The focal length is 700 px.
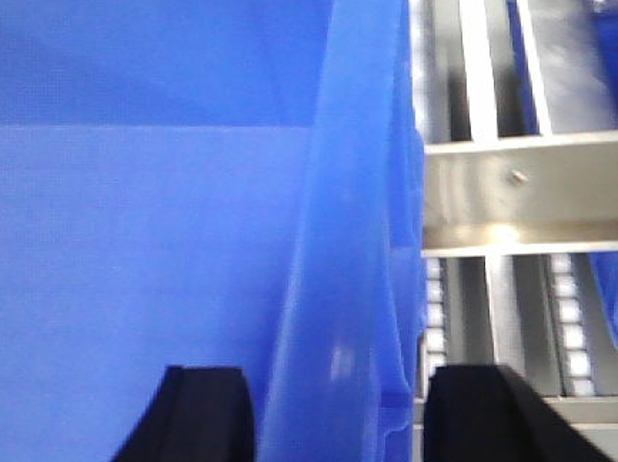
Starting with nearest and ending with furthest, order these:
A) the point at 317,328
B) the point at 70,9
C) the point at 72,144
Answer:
1. the point at 317,328
2. the point at 70,9
3. the point at 72,144

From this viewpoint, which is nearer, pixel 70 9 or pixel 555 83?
pixel 70 9

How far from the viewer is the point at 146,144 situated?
341 millimetres

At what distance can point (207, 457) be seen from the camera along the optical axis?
8.8 centimetres

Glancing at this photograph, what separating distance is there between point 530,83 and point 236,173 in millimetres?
157

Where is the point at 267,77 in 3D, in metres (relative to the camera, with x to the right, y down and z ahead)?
(-0.018, -0.067, 0.309)

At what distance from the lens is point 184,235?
0.32m

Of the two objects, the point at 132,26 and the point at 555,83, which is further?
the point at 555,83

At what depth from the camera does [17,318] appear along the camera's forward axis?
313 millimetres

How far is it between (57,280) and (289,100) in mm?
130

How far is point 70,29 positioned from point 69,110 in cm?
5.7

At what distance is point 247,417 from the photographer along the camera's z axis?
10.3 cm

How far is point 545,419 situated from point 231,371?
0.04 metres

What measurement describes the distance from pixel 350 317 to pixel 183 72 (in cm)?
21.9

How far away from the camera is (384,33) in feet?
0.48

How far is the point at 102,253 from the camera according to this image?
31.9cm

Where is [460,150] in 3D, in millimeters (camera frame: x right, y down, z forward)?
(71, -38, 330)

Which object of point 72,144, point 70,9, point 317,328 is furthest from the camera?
point 72,144

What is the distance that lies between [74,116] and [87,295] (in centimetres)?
9.2

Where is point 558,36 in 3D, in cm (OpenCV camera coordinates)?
(13.0, -10.1, 36.3)

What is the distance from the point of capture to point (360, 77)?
0.14 metres

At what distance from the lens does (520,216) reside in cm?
35.6
